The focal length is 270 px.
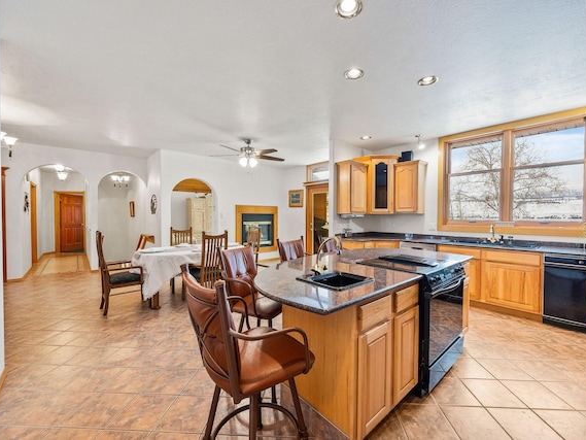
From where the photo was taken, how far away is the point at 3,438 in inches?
64.0

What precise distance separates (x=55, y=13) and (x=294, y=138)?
129 inches

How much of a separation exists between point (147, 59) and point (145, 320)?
284cm

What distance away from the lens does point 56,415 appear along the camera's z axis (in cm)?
180

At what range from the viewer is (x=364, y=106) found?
328 centimetres

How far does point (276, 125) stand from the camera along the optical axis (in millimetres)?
4033

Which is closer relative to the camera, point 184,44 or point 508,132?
point 184,44

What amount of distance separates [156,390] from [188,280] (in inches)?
51.2

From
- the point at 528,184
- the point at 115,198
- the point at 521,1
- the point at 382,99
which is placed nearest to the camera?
the point at 521,1

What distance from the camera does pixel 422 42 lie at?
2042 millimetres

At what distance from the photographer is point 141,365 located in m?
2.37

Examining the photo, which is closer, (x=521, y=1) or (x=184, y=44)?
(x=521, y=1)

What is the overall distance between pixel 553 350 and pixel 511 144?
2757 millimetres

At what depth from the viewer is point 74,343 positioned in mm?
2773

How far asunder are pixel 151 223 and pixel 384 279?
5.99m

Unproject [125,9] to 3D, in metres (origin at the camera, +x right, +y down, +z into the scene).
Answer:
(-1.11, -1.39, 1.83)

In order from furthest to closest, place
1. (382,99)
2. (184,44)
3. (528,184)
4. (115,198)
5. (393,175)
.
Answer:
(115,198) > (393,175) > (528,184) > (382,99) > (184,44)

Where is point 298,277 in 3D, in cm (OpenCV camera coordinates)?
(4, 39, 179)

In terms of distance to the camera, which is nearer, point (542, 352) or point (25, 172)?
point (542, 352)

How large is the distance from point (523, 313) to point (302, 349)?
3.37 metres

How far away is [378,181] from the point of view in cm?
478

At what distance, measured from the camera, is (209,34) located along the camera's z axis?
6.71ft

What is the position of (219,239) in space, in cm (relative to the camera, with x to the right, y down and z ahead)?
(-101, 27, 380)
